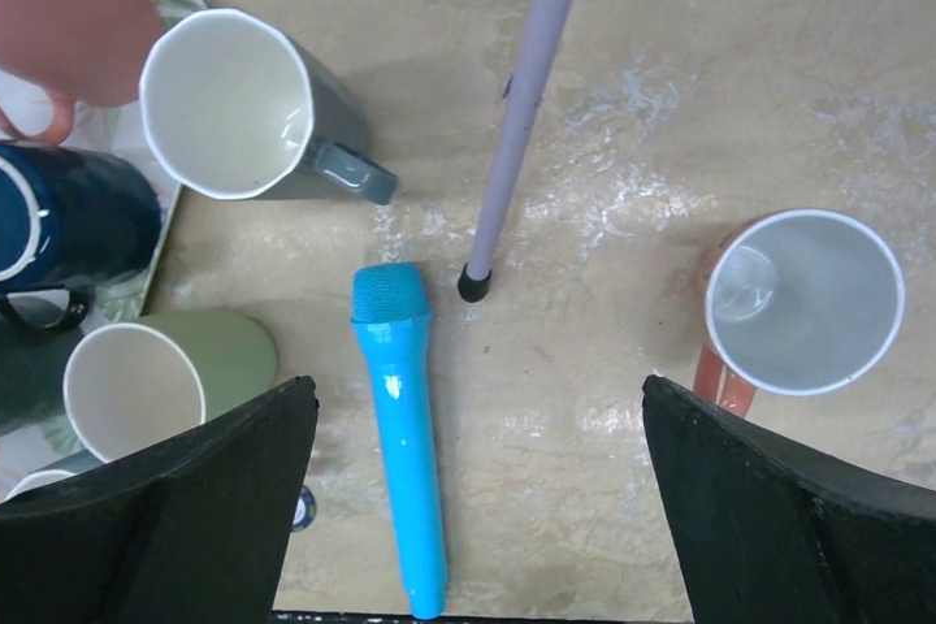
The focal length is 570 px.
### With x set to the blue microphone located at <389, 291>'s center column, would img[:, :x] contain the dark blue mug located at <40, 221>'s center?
yes

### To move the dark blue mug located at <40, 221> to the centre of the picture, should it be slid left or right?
right

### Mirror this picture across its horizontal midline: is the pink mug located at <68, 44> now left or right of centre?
left

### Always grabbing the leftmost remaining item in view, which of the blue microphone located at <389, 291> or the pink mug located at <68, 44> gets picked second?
the blue microphone

